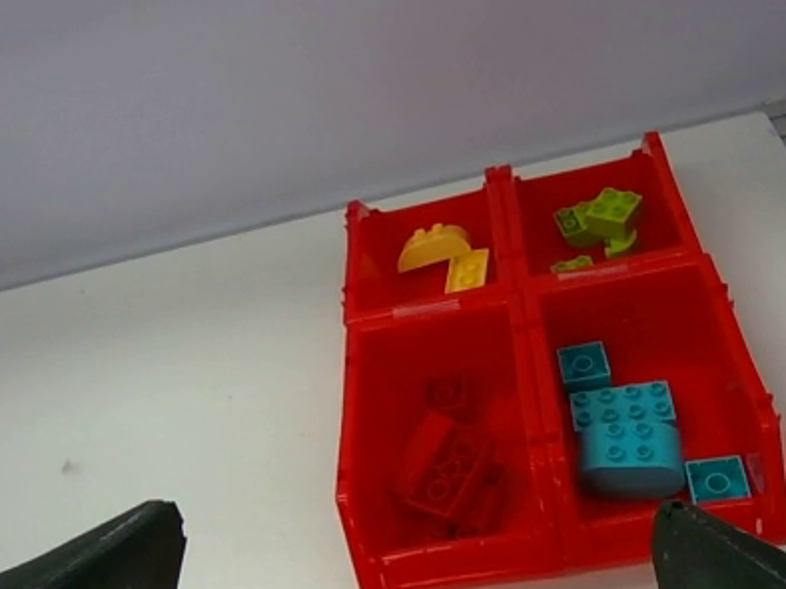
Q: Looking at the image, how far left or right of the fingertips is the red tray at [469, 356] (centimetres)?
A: right by 3.7
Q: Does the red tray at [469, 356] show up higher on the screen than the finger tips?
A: yes
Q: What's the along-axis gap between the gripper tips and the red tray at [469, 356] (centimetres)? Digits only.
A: 29.8
